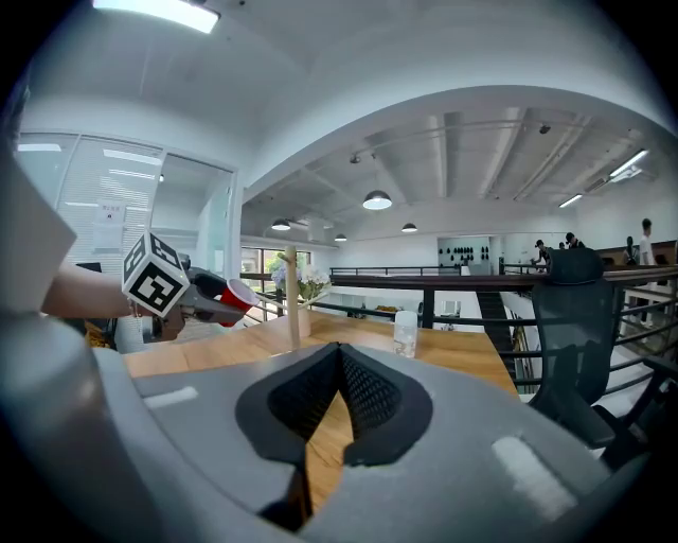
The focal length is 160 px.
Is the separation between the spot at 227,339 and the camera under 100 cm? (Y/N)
Y

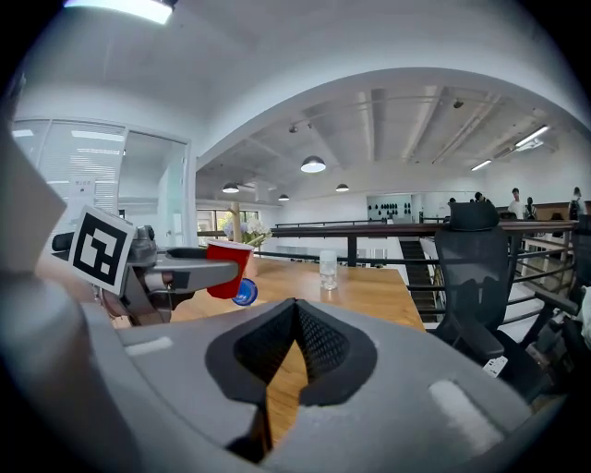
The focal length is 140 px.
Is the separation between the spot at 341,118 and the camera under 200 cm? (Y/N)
N

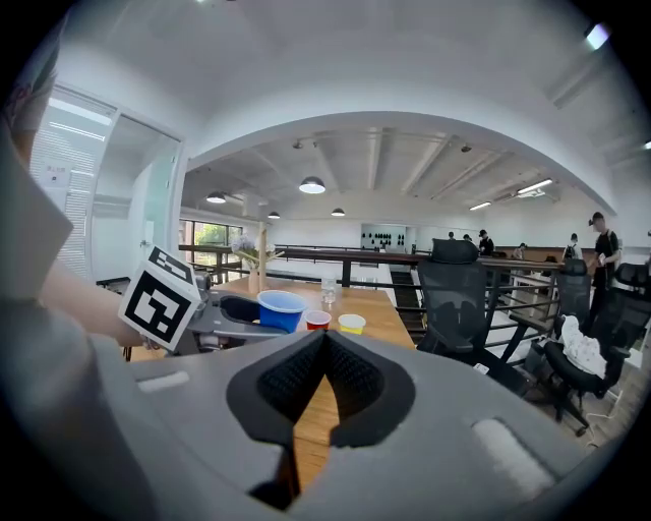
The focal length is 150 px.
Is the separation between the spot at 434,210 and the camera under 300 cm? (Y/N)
N

